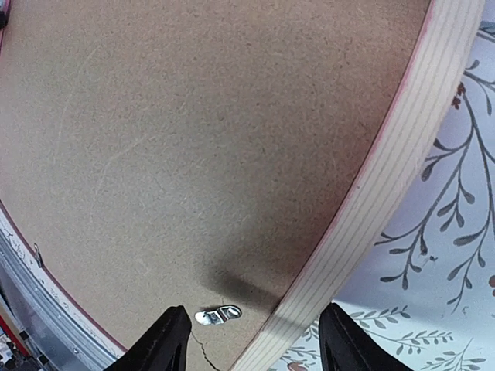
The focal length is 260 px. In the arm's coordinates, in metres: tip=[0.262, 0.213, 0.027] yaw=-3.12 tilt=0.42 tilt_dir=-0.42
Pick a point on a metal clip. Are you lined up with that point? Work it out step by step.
Metal clip: at (219, 316)
Where the gripper would land: (262, 301)
Gap right in the picture: about -0.021 m
Gap up in the picture: about -0.017 m
Picture right, in the arm's axes = (cos(yaw), sin(yaw)) = (cos(-3.12), sin(-3.12)) = (-1.000, -0.022)
Picture up, in the arm's axes = (-sin(yaw), cos(yaw)) = (0.022, -1.000)
Move = gap right * picture right + gap up * picture up = -0.021 * (-1.000, -0.022) + (-0.017) * (0.022, -1.000) = (0.021, 0.017) m
Target = tip + move = (0.262, 0.213) + (0.021, 0.017) = (0.283, 0.230) m
Distance to move = sqrt(0.021^2 + 0.017^2) = 0.027 m
Lined up (within 0.02 m)? 0.027 >= 0.02, so no
